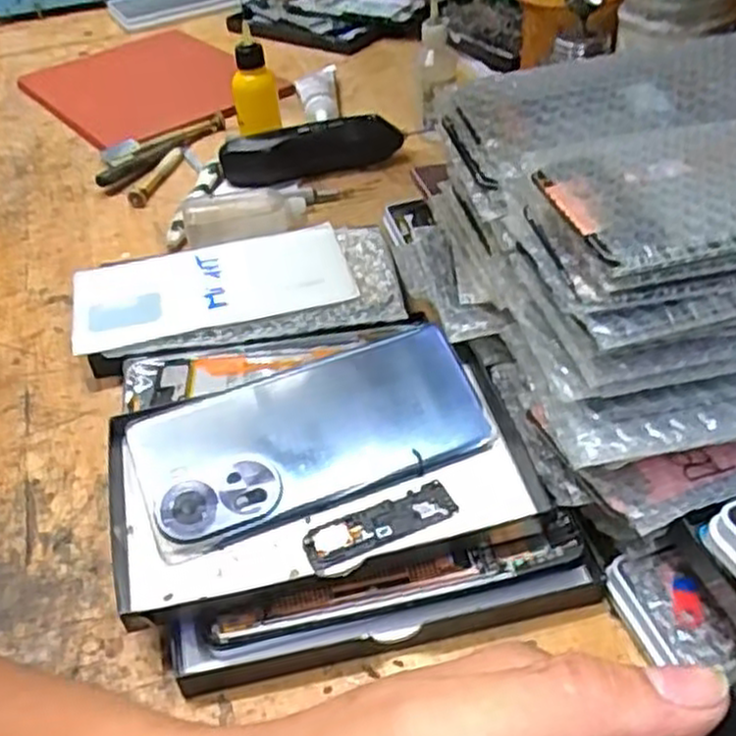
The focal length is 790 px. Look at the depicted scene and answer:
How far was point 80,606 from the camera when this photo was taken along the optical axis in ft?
1.109

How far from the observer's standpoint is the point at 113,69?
31.86 inches

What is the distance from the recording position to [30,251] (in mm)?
555

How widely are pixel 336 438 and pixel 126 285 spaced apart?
18.3cm

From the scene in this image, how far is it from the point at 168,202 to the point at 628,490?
0.430 m

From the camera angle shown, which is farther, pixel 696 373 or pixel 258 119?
pixel 258 119

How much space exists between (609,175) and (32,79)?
687mm

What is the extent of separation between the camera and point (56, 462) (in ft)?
1.321

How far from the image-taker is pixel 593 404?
31.1cm

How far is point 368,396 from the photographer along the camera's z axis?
37.7cm

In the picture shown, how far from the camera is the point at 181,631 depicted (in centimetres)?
31.7

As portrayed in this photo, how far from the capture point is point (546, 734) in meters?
0.156

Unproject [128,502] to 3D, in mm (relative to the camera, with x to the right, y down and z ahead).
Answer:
(-107, 60, 345)

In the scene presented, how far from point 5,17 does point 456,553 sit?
0.914 m

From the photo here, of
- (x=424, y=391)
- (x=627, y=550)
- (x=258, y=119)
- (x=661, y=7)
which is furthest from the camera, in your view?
(x=258, y=119)

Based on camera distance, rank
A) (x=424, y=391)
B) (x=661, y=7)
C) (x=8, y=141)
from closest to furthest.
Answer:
1. (x=424, y=391)
2. (x=661, y=7)
3. (x=8, y=141)

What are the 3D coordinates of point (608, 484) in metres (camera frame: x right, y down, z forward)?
(0.094, 0.046, 0.313)

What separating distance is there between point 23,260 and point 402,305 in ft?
0.932

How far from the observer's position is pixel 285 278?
459 mm

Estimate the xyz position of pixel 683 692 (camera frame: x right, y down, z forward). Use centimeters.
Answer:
(6.5, 6.7, 16.4)

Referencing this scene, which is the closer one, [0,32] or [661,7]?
[661,7]

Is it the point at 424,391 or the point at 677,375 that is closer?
the point at 677,375

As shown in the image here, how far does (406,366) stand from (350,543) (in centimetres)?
9.2
